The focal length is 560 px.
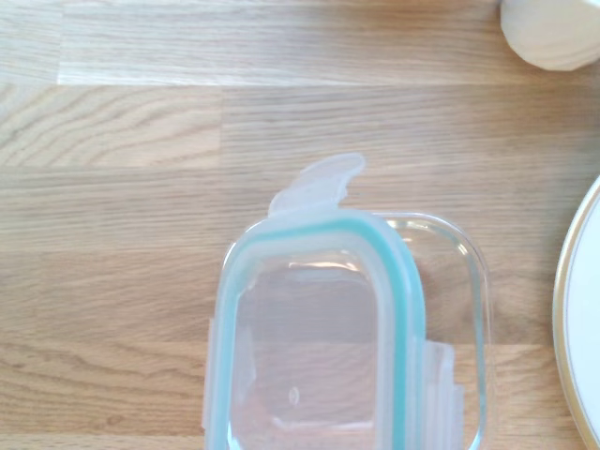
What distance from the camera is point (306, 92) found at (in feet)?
1.11

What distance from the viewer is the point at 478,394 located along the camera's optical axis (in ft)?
1.02

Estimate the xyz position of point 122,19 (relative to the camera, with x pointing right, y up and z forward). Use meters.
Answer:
(-0.114, 0.129, 0.348)

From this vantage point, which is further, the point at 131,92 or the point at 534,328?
the point at 131,92

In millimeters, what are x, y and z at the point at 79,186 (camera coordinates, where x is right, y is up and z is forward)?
(-135, 25, 334)

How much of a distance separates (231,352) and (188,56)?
0.588ft

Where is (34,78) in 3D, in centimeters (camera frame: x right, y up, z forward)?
(-16.6, 9.1, 34.4)

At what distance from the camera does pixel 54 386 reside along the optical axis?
0.32 m

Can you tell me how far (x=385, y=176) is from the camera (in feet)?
1.09

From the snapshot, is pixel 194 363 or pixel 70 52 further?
pixel 70 52

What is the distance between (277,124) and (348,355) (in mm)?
141

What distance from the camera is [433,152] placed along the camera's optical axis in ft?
1.09

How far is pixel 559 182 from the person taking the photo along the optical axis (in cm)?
32.9

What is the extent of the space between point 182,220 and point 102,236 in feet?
0.15

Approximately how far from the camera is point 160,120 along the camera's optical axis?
1.111 ft

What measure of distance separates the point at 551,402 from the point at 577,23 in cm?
20.1

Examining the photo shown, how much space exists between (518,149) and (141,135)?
22.4 centimetres

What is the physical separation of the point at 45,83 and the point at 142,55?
0.200 ft

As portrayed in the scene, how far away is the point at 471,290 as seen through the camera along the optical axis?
0.32m

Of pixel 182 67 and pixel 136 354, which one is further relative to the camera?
pixel 182 67

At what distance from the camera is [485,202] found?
32.8cm
